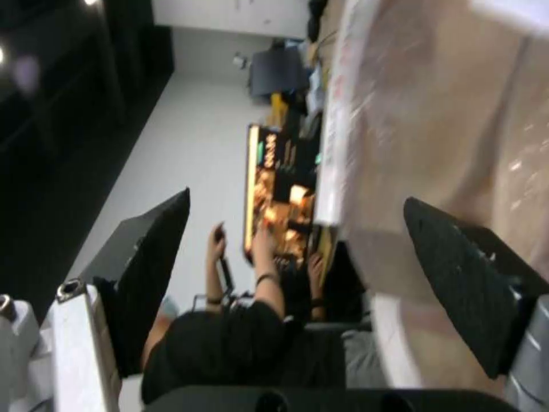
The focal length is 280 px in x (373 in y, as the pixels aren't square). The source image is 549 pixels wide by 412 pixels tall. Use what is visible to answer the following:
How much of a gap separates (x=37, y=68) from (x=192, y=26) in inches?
85.12

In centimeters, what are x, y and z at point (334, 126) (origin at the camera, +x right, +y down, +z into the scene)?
(8.0, -8.2, 36.9)

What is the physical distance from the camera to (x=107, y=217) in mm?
3421

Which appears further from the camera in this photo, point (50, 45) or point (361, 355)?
point (50, 45)

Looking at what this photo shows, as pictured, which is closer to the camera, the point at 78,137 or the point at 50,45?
the point at 50,45

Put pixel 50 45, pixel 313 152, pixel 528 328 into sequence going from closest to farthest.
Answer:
pixel 528 328 → pixel 313 152 → pixel 50 45

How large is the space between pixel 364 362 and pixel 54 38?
3.98 m

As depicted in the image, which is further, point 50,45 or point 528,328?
point 50,45

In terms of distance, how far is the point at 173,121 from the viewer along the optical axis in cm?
436.9

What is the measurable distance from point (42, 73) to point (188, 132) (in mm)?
1771

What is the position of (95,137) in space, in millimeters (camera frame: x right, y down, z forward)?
(-2465, -729, 3788)

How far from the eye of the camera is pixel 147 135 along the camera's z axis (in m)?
4.19

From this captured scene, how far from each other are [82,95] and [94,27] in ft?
2.20

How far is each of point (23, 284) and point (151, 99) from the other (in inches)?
108.65

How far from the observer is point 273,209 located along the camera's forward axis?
4.510 feet

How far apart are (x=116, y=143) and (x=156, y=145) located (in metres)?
0.54

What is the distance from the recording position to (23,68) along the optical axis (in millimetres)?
2824

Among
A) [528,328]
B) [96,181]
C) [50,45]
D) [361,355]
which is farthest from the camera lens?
[96,181]

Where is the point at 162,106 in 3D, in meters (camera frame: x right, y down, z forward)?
(-1.845, -1.251, 4.546)

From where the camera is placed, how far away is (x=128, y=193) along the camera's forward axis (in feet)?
11.89

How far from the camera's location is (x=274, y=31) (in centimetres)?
429.4

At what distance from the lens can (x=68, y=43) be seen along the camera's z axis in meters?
3.28

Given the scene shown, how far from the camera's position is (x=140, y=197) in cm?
360.2
